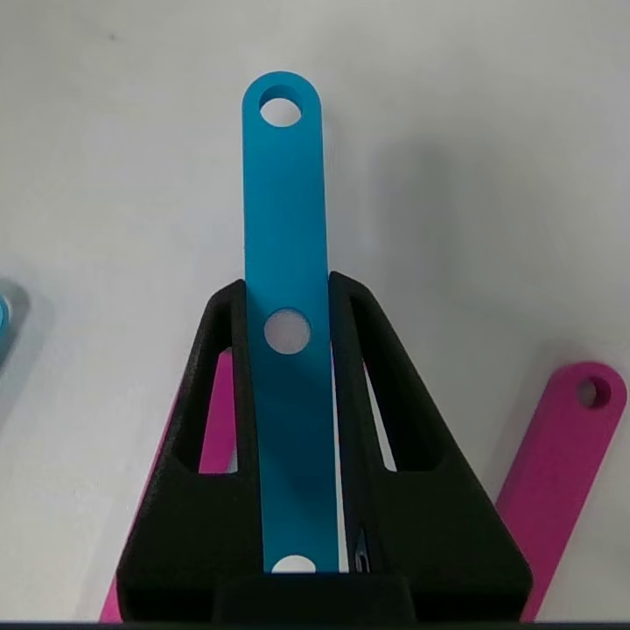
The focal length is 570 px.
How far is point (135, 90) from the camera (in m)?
0.180
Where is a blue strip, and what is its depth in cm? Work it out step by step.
Location: (287, 289)
Edge pixels: (276, 72), (302, 554)
Apparent size = √((302 − 276)² + (554 − 72)²) = 483 px
Physical size ≈ 10.9 cm
Depth = focal length × physical size ÷ apparent size = 570 × 10.9 ÷ 483 = 12.9 cm
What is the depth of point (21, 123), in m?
0.183
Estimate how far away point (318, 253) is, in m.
0.128
